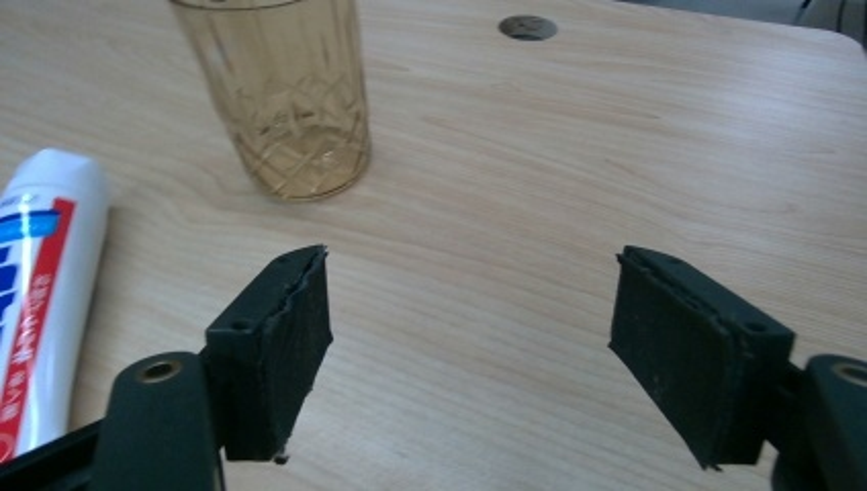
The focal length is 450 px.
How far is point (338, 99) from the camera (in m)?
0.211
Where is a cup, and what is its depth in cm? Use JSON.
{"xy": [281, 93], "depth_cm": 19.7}
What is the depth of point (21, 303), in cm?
16.5
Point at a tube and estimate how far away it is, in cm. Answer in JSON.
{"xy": [35, 277], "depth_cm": 17.2}
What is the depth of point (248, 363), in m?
0.065
